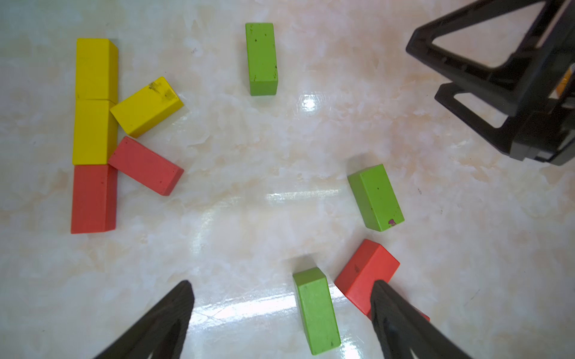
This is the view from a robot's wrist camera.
[request] Work out whether, in its camera frame, the gripper shifts up or down to point straight at the green building block seen at <260, 40>. Format: JSON
[reply] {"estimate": "up"}
[request] Report the distance the yellow block seen at <154, 102> lies ahead of the fingertips along the gripper's heading. Report lengths in mm. Format: JSON
[reply] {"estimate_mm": 151}
[request] To reach the red block seen at <134, 160>, how far do I go left or right, up or down, forward or back in mm? Format: JSON Count right and up and forward as positive.
[reply] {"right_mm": -146, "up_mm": 12, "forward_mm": 120}
[request] left or right of the gripper, the green building block seen at <260, 40>? Format: JSON
[reply] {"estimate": "left"}
[request] Gripper-frame vertical error to the yellow block seen at <154, 102> in mm? Format: JSON Positive means up.
[reply] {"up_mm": 58}
[request] Is the green building block seen at <260, 40> still farther away than 110 mm along the line the tool tip is pointing? Format: JSON
[reply] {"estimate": true}
[request] How far is the yellow block seen at <154, 102> laterally from where the fingertips are in mm? Format: JSON Count right as positive.
[reply] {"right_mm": -131}
